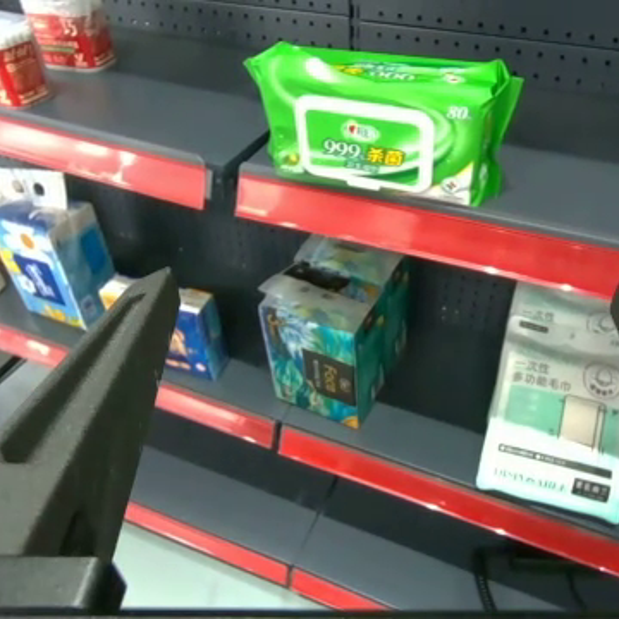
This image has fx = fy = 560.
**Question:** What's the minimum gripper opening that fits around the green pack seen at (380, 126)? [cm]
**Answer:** About 10.8 cm.

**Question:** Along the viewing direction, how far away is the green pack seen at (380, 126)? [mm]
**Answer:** Estimated at 434 mm.

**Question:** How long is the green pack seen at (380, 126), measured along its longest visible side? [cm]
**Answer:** Approximately 19.8 cm.

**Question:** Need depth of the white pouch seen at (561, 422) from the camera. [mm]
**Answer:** 694 mm.

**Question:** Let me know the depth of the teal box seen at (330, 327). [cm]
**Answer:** I'd estimate 67.2 cm.

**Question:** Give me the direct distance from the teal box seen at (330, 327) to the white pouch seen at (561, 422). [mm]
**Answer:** That's roughly 309 mm.

